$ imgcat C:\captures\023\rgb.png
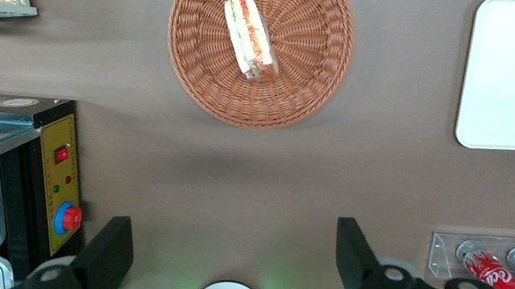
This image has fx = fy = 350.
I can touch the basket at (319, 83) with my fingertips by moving 109mm right, 28mm up and 429mm forward.
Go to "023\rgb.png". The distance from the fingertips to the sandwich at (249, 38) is 374mm.
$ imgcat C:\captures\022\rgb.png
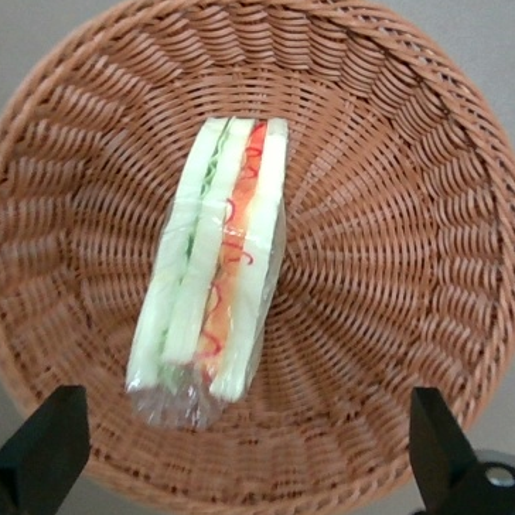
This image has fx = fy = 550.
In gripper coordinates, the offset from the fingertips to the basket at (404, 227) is 77mm right, 21mm up and 162mm forward.
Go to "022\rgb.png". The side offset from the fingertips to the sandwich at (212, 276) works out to 22mm left.
